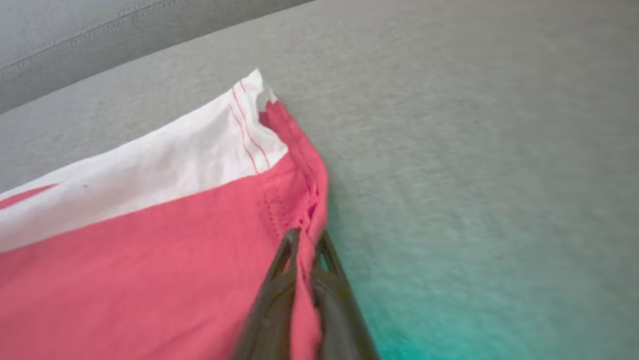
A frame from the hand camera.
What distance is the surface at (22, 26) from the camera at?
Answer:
Roughly 0.343 m.
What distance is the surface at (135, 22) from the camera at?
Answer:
Roughly 0.334 m.
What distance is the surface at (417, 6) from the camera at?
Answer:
Roughly 0.186 m.
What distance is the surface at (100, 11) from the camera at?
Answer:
Roughly 0.333 m.
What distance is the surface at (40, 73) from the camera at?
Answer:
Roughly 0.343 m.
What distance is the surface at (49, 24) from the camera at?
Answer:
Roughly 0.338 m.
